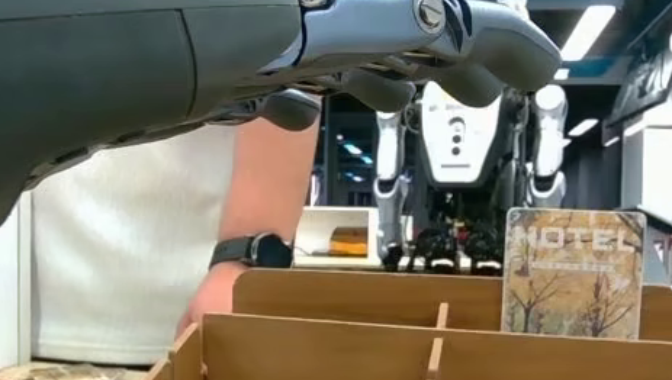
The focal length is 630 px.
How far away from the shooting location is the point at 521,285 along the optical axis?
23.5 cm

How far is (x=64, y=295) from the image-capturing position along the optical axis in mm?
696

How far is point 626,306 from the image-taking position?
0.225 meters

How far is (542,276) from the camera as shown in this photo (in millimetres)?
234

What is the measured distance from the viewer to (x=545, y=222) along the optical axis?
234 mm

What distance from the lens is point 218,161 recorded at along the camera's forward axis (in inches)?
27.28

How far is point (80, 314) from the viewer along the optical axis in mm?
695

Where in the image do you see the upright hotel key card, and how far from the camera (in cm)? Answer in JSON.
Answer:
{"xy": [574, 274], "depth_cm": 23.1}

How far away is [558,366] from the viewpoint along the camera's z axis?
0.689ft
